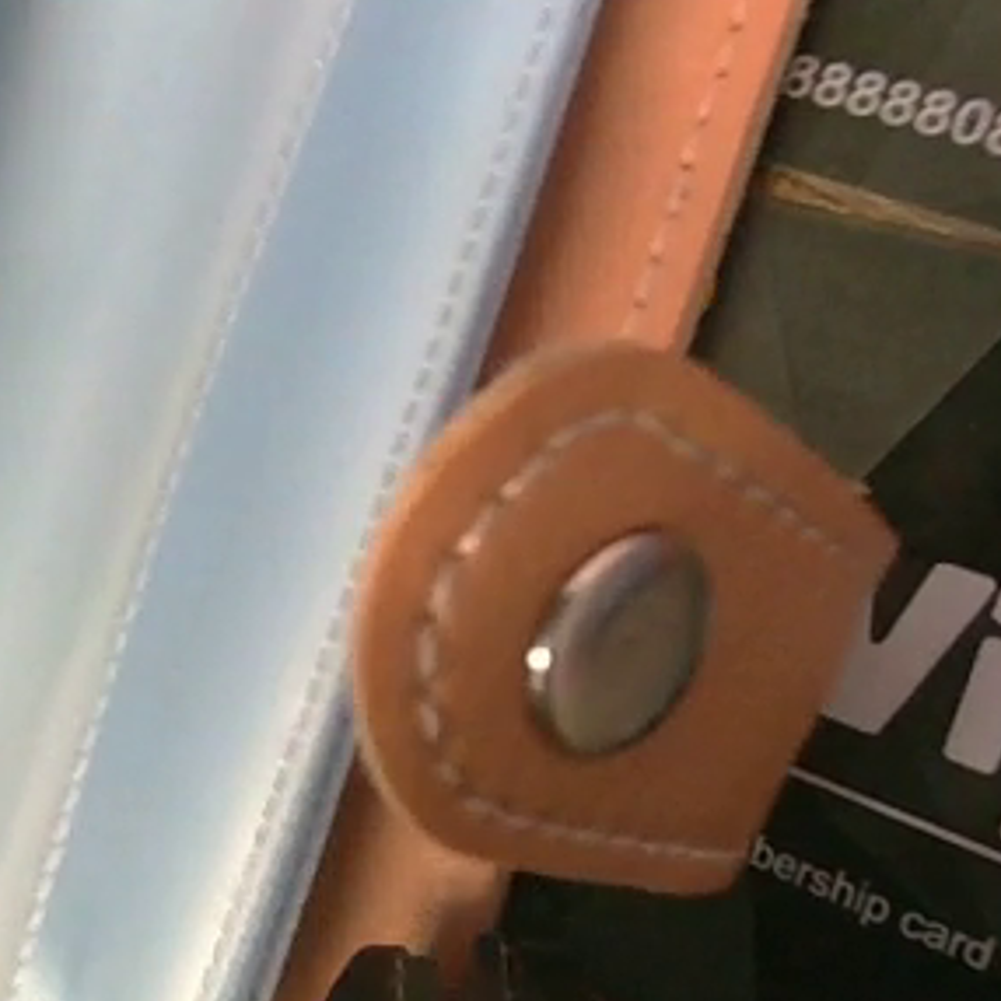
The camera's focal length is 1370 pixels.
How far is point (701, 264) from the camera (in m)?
0.086
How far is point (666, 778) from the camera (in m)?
0.073
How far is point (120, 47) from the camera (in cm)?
10.3
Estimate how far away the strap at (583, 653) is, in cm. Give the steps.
Physical size ≈ 2.6 cm
Opposite edges: (482, 855), (719, 383)
Apparent size = √((719 − 482)² + (855 − 383)²) = 528 px
Depth = focal length × physical size / apparent size = 1370 × 2.6 / 528 = 6.7 cm
